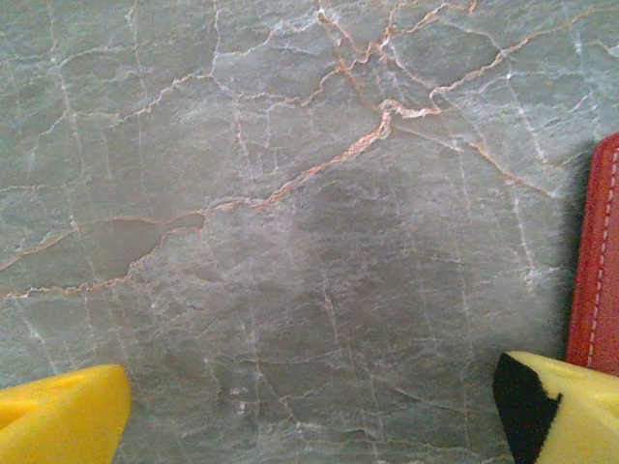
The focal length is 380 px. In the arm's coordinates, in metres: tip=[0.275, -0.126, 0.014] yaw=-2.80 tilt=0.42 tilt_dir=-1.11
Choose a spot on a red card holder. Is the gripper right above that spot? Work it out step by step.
Red card holder: pixel (594, 326)
Spot straight below the gripper: (311, 365)
Offset right in the image ≈ 0.066 m
Offset up in the image ≈ 0.013 m
Image right, in the arm's axes = (cos(yaw), sin(yaw)) = (cos(-2.80), sin(-2.80)) = (-0.942, -0.335)
Image up, in the arm's axes = (-sin(yaw), cos(yaw)) = (0.335, -0.942)
Move = offset right · image right + offset up · image up = 0.066 · (-0.942, -0.335) + 0.013 · (0.335, -0.942) = (-0.058, -0.034) m
Goal = tip + move = (0.275, -0.126) + (-0.058, -0.034) = (0.217, -0.160) m
Length of the move = √((-0.058)² + (-0.034)²) = 0.067 m
Lined up (within 0.02 m)? 0.067 ≥ 0.02, so no
